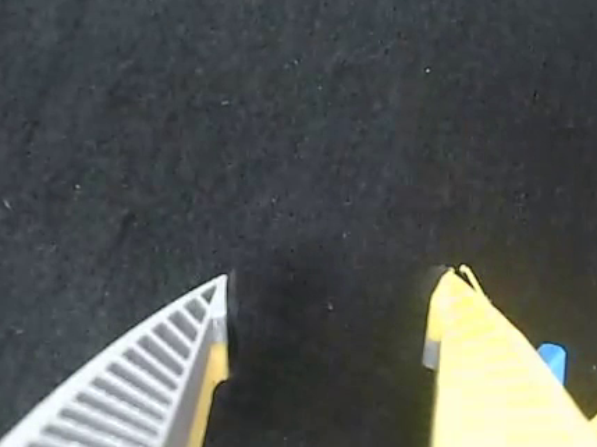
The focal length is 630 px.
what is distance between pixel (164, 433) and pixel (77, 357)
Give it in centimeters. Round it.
They're about 6 centimeters apart.
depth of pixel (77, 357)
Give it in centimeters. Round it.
I'd estimate 14 centimeters.
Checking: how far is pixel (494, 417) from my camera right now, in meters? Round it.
0.09 meters.
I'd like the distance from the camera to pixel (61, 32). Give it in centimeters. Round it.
Its depth is about 14 centimeters.
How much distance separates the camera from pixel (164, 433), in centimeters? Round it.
That's 9 centimeters.
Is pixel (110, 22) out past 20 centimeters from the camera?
nope
